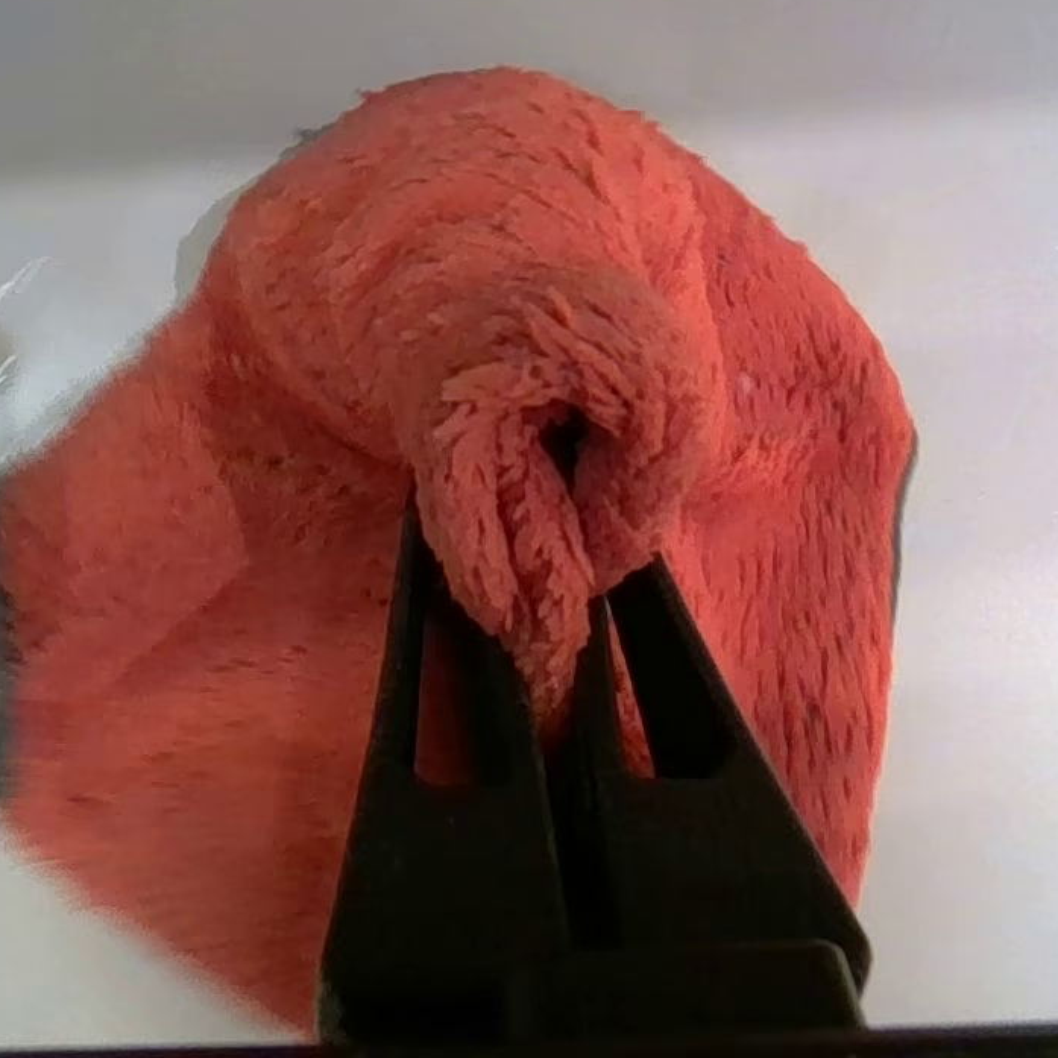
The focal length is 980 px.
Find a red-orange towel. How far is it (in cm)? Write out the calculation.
Position in the image: (204, 532)
Edges: (3, 635), (909, 424)
Size in pixels = √((909 - 3)² + (635 - 424)²) = 930 px
Physical size ≈ 13.7 cm
Depth = focal length · physical size / size in pixels = 980 · 13.7 / 930 = 14.4 cm
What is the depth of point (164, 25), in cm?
13.8
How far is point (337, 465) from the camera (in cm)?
13.4
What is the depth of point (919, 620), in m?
0.15
